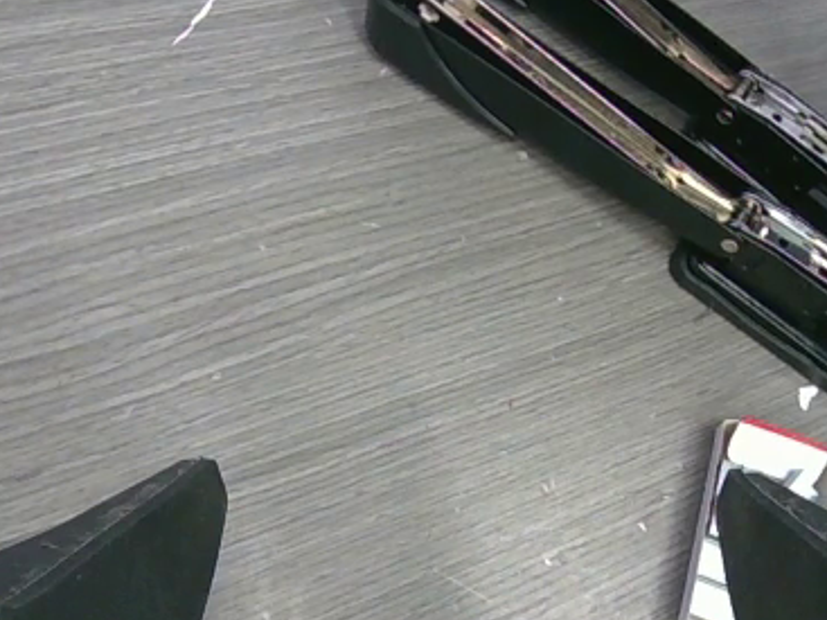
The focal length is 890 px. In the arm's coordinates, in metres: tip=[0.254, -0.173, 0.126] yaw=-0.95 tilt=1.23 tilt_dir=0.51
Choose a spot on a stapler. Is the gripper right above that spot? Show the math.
Stapler: at (812, 242)
Going straight down, the gripper lands at: (354, 563)
Offset right in the picture ≈ 0.140 m
Offset up in the picture ≈ 0.108 m
Picture right, in the arm's axes = (cos(yaw), sin(yaw)) = (cos(-0.95), sin(-0.95)) = (0.582, -0.813)
Picture up, in the arm's axes = (-sin(yaw), cos(yaw)) = (0.813, 0.582)
Move = offset right × picture right + offset up × picture up = 0.140 × (0.582, -0.813) + 0.108 × (0.813, 0.582) = (0.169, -0.051) m
Goal = tip + move = (0.254, -0.173) + (0.169, -0.051) = (0.423, -0.224) m
Length of the move = √(0.169² + (-0.051)²) = 0.177 m
Lined up (within 0.02 m)? 0.177 ≥ 0.02, so no
